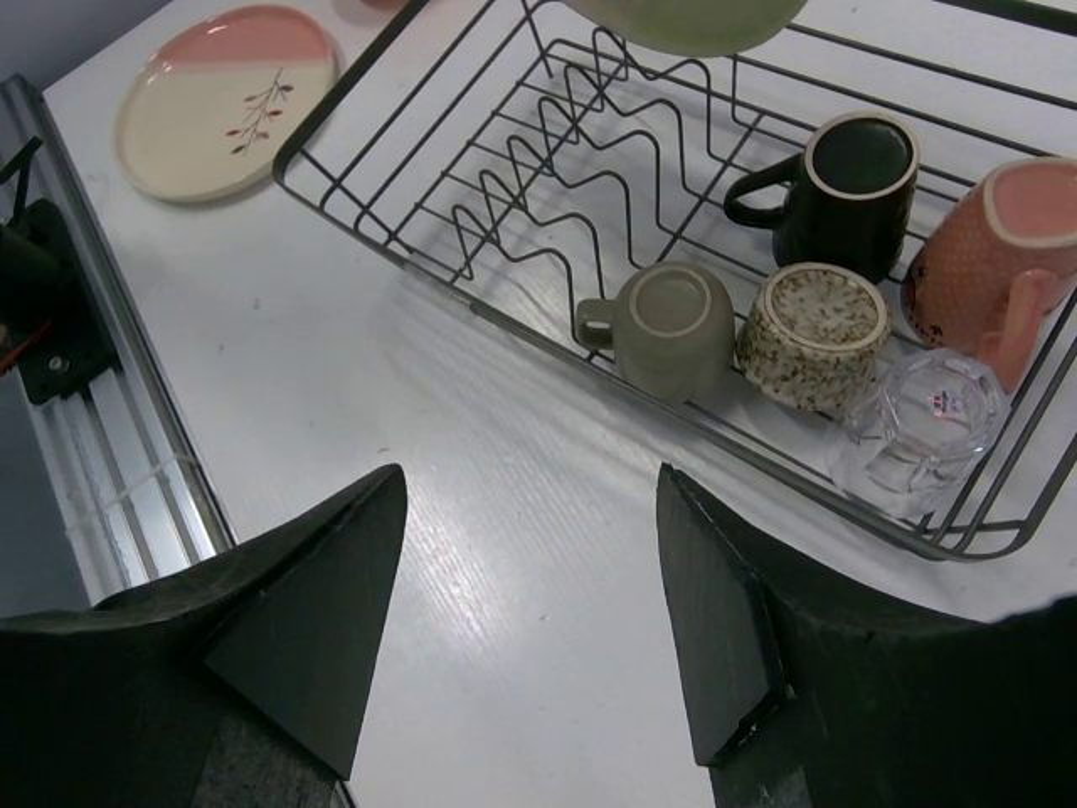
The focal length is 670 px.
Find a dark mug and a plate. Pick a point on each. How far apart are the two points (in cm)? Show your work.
Dark mug: pixel (843, 217), depth ≈ 31.4 cm
Plate: pixel (211, 108), depth ≈ 57.4 cm
Offset in the image plane ≈ 46.8 cm
Depth offset = 57.4 − 31.4 = 26.0 cm
Straight-line distance = √(offset in the image plane² + depth offset²) = √(46.8² + 26.0²) = 53.5 cm
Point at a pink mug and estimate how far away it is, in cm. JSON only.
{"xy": [997, 268], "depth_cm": 28.2}
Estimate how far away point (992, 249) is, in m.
0.278
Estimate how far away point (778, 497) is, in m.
0.361
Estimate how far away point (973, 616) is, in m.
0.321
